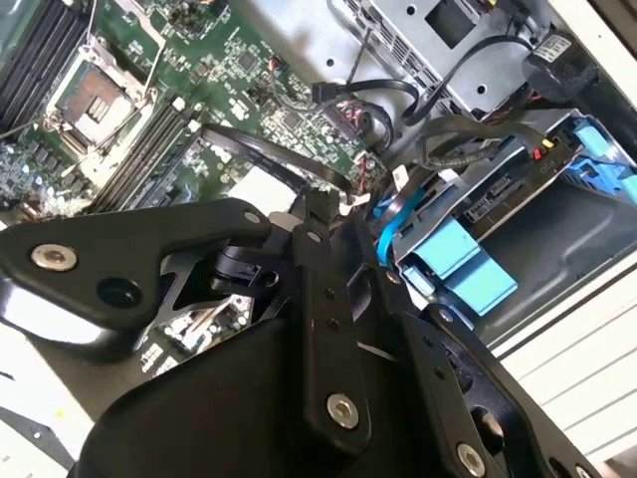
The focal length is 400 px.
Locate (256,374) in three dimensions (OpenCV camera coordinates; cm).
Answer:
(-1.1, 2.5, 7.1)

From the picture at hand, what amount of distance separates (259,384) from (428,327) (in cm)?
4.6

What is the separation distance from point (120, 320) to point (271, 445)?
31mm

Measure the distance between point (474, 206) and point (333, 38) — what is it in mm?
196

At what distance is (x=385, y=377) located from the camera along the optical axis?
0.275ft

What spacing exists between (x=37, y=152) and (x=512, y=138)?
1.291ft

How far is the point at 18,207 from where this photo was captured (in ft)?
1.235

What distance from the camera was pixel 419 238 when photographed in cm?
20.9

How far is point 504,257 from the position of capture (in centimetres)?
26.7

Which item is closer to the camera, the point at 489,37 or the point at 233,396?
the point at 233,396

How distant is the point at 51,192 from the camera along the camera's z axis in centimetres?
36.1

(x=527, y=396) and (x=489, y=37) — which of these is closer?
(x=527, y=396)

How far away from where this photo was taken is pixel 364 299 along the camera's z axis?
114 mm

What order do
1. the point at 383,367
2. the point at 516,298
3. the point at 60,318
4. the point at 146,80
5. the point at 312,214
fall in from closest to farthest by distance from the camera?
the point at 60,318
the point at 383,367
the point at 312,214
the point at 516,298
the point at 146,80

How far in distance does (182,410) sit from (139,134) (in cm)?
33.3

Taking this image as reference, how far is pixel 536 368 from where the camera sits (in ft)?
1.264

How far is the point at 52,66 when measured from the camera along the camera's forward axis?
336 millimetres

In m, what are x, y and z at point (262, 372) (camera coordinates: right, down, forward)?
(-0.010, 0.025, 0.072)

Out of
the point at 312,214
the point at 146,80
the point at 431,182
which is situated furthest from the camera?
the point at 146,80

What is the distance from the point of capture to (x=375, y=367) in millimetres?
85

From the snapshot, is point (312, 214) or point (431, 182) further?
point (431, 182)

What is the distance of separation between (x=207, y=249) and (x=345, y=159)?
25.0 cm

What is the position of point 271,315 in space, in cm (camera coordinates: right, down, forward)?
(-1.2, 2.0, 10.5)
